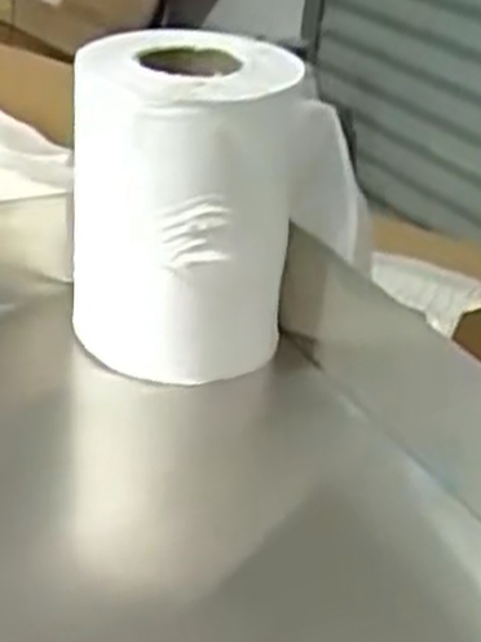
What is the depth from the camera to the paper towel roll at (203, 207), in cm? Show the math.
Edge pixels: (185, 29), (180, 385)
True span across the line of sight ≈ 27.8 cm
Apparent span = √((185 - 180)² + (385 - 29)²) = 356 px
Focal length ≈ 990 px
Distance = focal length × true span / apparent span = 990 × 27.8 / 356 = 77.3 cm
